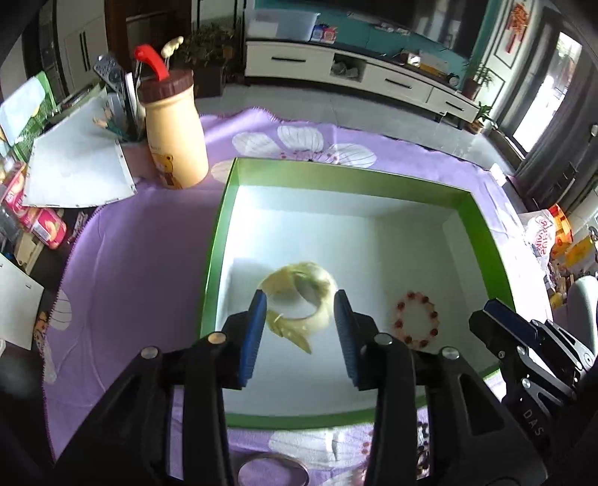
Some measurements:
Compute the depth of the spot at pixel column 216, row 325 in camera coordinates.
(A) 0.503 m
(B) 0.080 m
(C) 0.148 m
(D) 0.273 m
C
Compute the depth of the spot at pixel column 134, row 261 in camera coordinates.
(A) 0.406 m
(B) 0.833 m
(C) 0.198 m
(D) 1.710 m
C
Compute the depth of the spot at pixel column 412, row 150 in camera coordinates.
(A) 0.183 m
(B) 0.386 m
B
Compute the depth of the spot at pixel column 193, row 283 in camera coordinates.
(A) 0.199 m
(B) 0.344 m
A
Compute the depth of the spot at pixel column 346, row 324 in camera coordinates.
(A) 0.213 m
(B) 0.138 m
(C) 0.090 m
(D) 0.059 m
C
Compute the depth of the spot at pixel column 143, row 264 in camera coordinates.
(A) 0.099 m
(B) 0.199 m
B
